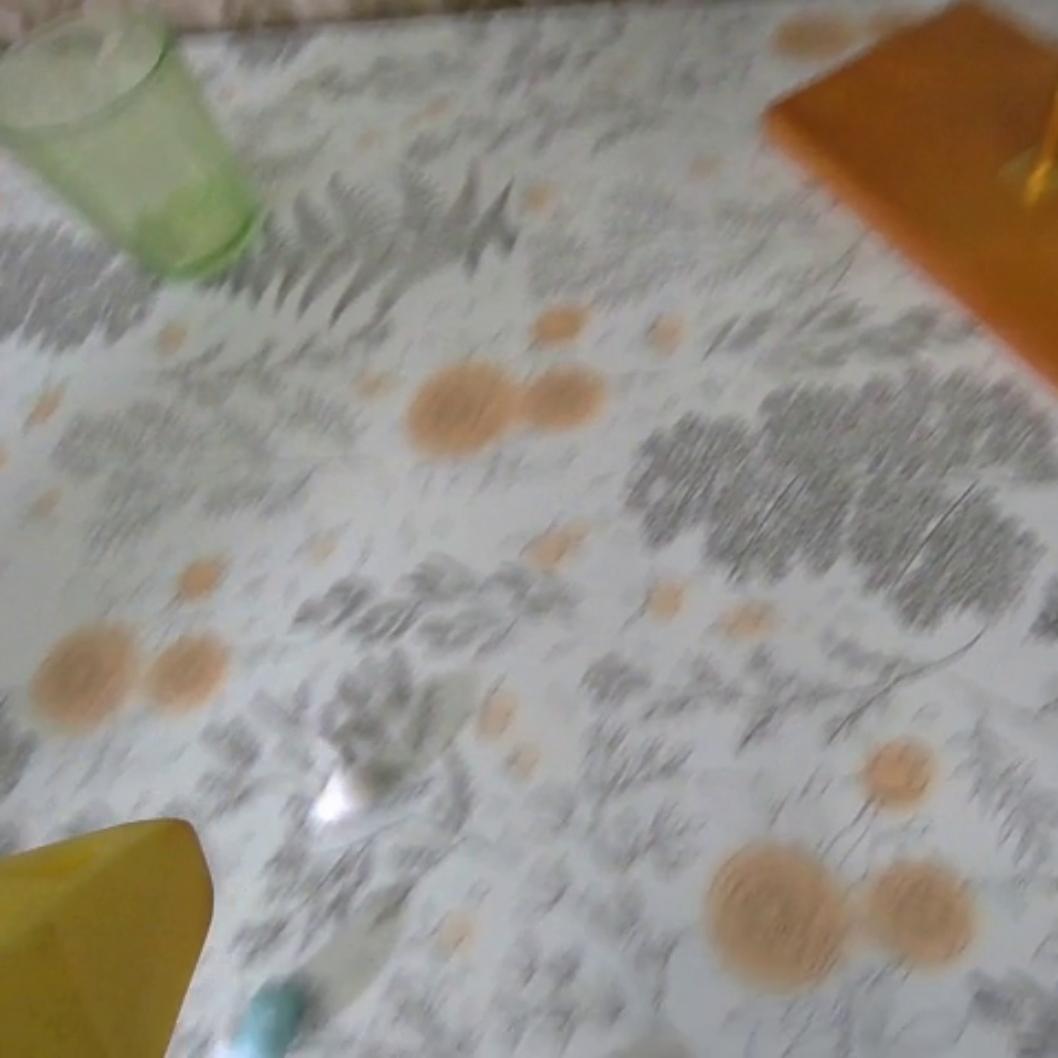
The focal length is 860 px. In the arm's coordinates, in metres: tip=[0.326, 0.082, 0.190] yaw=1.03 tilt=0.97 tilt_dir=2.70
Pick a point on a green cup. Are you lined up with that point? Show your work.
Green cup: pixel (69, 76)
Going straight down, the gripper lands at: (725, 959)
Error right in the picture ≈ -0.250 m
Error up in the picture ≈ 0.339 m
Picture right, in the arm's axes = (cos(yaw), sin(yaw)) = (cos(1.03), sin(1.03)) = (0.515, 0.857)
Picture up, in the arm's axes = (-sin(yaw), cos(yaw)) = (-0.857, 0.515)
Move = error right * picture right + error up * picture up = -0.250 * (0.515, 0.857) + 0.339 * (-0.857, 0.515) = (-0.419, -0.040) m
Target = tip + move = (0.326, 0.082) + (-0.419, -0.040) = (-0.093, 0.042) m
Distance to move = sqrt((-0.419)^2 + (-0.040)^2) = 0.421 m
Lined up (within 0.02 m)? 0.421 >= 0.02, so no
